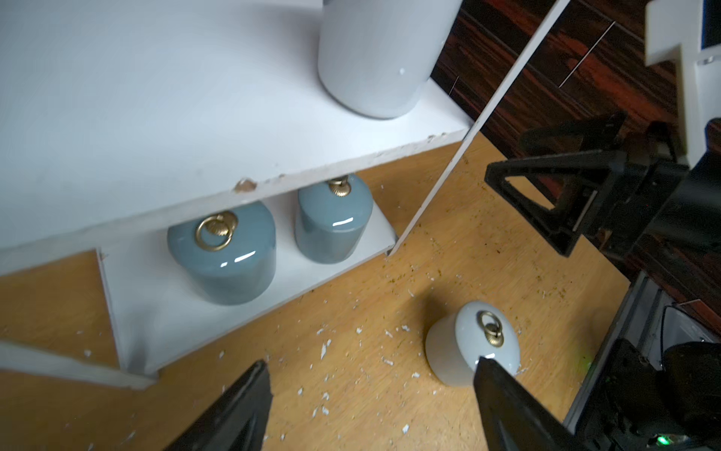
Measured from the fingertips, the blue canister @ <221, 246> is 14cm away.
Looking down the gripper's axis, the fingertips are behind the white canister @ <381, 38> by 10cm.
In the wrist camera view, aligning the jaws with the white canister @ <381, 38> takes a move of 1cm to the right and 11cm up.
